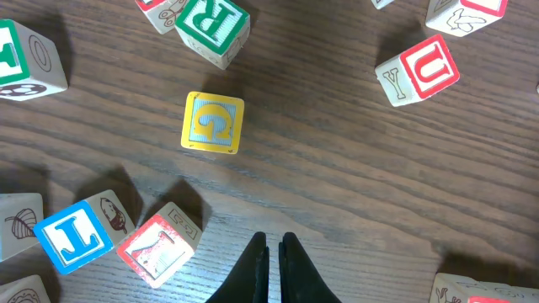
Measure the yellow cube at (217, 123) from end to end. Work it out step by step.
Actual span: about 3.0 cm
Edge pixels: (184, 118), (241, 127)
Apparent span = sqrt((241 - 184)^2 + (127 - 118)^2) = 58 px
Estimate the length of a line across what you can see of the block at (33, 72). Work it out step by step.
Actual span: about 3.5 cm
Edge pixels: (33, 32), (33, 97)
Apparent span = 97 - 32 = 65 px
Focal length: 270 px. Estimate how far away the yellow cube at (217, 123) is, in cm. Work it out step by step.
Depth = focal length * actual span / apparent span = 270 * 3.0 / 58 = 14.0 cm
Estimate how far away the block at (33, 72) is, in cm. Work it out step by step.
Depth = focal length * actual span / apparent span = 270 * 3.5 / 65 = 14.5 cm
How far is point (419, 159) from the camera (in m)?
0.191
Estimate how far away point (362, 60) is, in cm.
18.4
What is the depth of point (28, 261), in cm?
16.5
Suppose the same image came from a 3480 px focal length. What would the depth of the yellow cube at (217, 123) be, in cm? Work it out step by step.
Depth = focal length * actual span / apparent span = 3480 * 3.0 / 58 = 180.0 cm
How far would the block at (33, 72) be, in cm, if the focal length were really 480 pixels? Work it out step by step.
Depth = focal length * actual span / apparent span = 480 * 3.5 / 65 = 25.8 cm
